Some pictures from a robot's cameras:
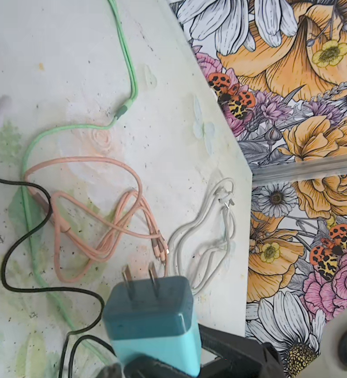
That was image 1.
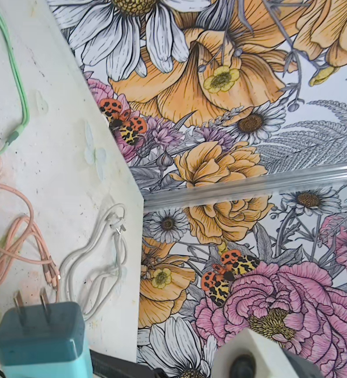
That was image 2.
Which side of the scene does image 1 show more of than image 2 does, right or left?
left

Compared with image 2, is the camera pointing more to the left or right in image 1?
left

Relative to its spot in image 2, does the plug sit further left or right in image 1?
right

